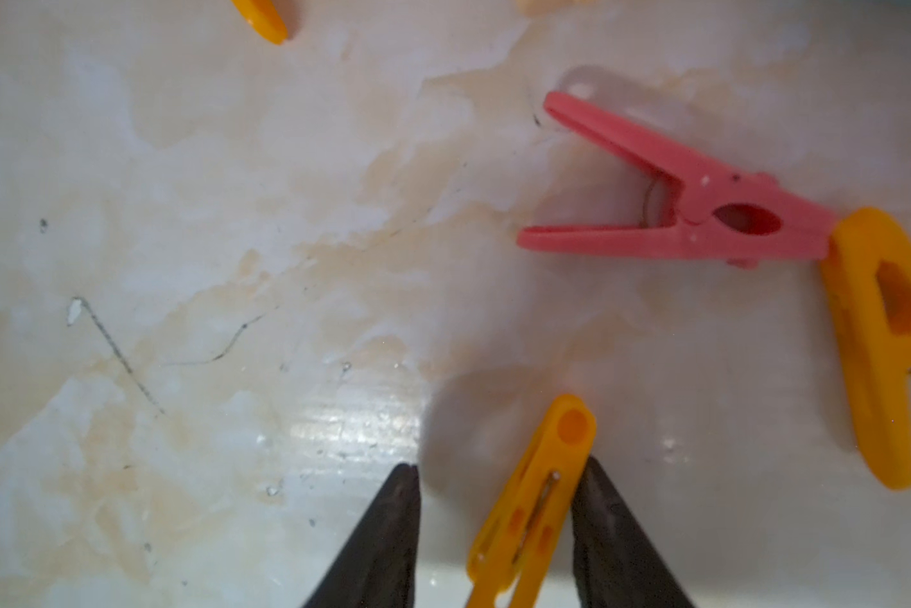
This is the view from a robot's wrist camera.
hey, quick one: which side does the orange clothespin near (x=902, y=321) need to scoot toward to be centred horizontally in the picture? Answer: left
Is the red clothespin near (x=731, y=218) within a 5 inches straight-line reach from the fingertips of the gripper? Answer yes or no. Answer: yes
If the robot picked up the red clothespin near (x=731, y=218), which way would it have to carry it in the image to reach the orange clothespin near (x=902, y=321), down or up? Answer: down
